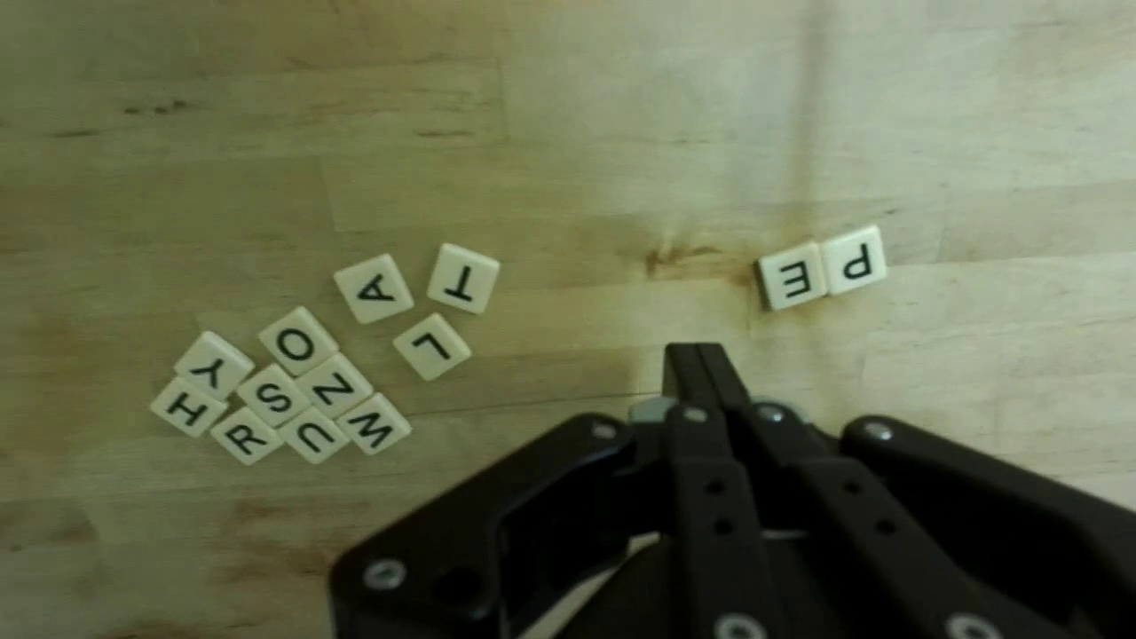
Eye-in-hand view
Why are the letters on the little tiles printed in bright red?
They're black, not red.
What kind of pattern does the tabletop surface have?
It has a wood grain pattern with some darker brown streaks and knots.
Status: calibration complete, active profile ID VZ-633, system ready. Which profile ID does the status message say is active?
The active profile ID is VZ-633.
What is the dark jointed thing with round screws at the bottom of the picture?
It is a robot gripper.
Am I right that the block at (x=373, y=288) is wider than 39mm? True or false?
False.
